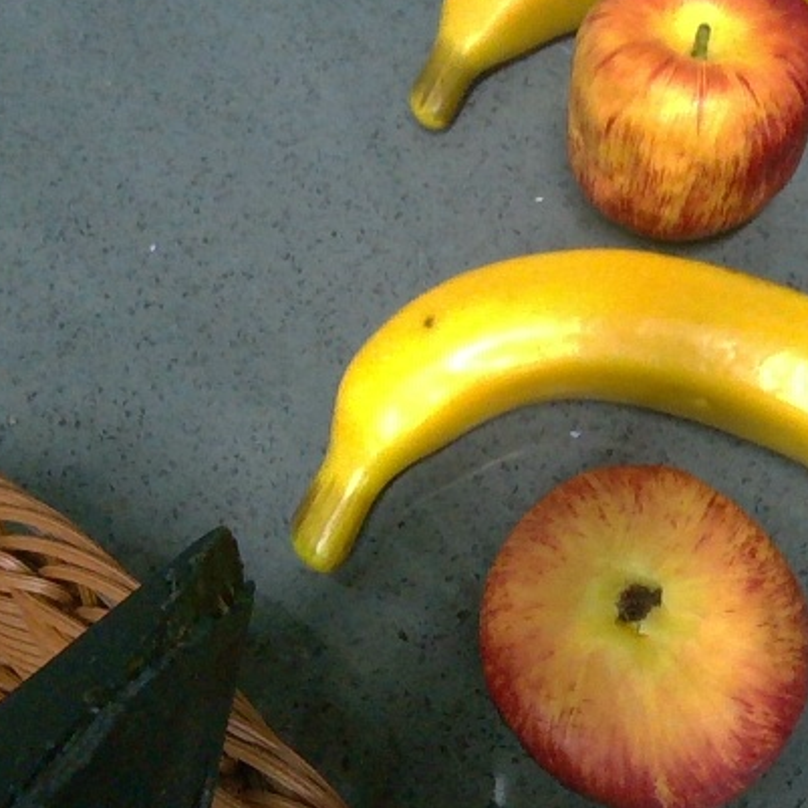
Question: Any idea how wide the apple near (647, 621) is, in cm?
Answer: 6.3 centimetres

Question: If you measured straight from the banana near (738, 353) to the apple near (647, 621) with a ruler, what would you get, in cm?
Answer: 7.3 centimetres

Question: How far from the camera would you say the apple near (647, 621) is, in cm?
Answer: 15.1 centimetres

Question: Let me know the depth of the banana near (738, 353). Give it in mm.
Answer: 193 millimetres

